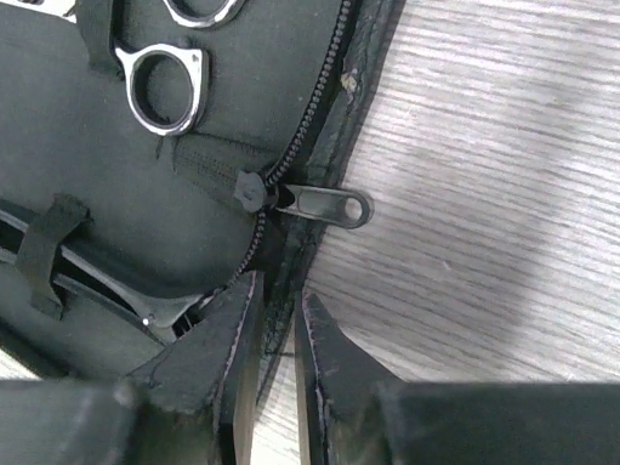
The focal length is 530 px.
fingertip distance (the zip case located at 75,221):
7.8 centimeters
